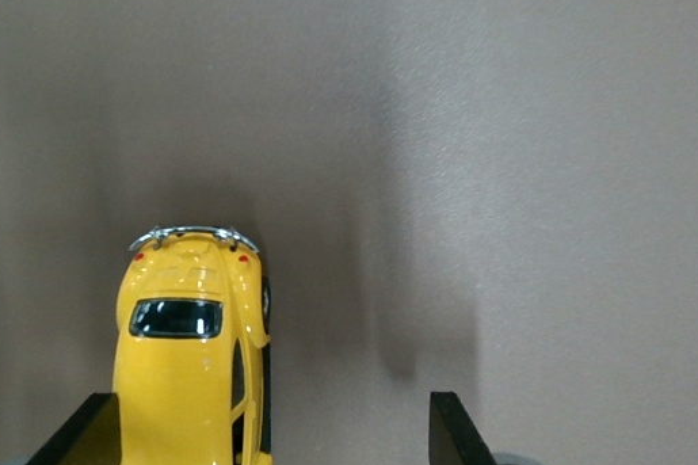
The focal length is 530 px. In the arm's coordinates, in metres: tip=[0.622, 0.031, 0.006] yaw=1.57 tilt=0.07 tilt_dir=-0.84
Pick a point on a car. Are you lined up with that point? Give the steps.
Car: pixel (193, 382)
Where the gripper would land: (281, 380)
Gap right in the picture ≈ -0.021 m
Gap up in the picture ≈ 0.016 m
Picture right, in the arm's axes = (cos(yaw), sin(yaw)) = (cos(1.57), sin(1.57)) = (0.001, 1.000)
Picture up, in the arm's axes = (-sin(yaw), cos(yaw)) = (-1.000, 0.001)
Move = gap right · picture right + gap up · picture up = -0.021 · (0.001, 1.000) + 0.016 · (-1.000, 0.001) = (-0.016, -0.021) m
Target = tip + move = (0.622, 0.031) + (-0.016, -0.021) = (0.606, 0.010) m
Length of the move = √((-0.016)² + (-0.021)²) = 0.026 m
Lined up (within 0.02 m)? 0.026 ≥ 0.02, so no
